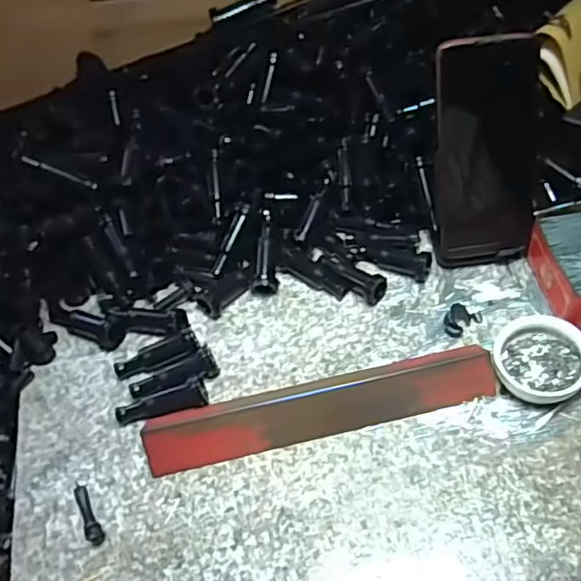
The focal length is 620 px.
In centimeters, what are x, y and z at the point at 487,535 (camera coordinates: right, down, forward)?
(13.4, 16.8, 39.3)

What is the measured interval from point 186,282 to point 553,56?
0.391 m

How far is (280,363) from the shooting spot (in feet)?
1.677

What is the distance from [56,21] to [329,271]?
0.386 metres

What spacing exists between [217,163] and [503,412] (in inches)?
12.84

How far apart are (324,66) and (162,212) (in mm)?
203

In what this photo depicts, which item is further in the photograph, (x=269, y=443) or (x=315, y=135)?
(x=315, y=135)

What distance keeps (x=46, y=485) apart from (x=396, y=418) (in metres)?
0.259

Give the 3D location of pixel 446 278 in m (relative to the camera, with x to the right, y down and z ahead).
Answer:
(0.141, -0.010, 0.545)

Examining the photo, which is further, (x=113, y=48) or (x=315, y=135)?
(x=113, y=48)

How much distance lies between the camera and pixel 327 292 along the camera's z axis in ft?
1.800

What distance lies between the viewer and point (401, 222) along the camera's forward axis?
0.590 meters

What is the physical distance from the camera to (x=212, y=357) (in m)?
0.517

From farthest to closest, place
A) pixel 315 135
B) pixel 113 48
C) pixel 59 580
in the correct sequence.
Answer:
1. pixel 113 48
2. pixel 315 135
3. pixel 59 580

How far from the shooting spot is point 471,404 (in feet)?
1.500

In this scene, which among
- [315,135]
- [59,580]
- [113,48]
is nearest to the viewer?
[59,580]

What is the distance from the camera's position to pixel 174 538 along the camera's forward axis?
0.429 m

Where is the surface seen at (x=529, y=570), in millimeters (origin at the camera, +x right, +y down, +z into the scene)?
(157, 186, 374)

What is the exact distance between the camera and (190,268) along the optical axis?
22.49 inches

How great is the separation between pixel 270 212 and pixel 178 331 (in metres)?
0.141

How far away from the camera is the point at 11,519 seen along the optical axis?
1.508ft

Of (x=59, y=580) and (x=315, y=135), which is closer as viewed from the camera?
(x=59, y=580)

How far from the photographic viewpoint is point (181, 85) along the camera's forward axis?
2.207ft
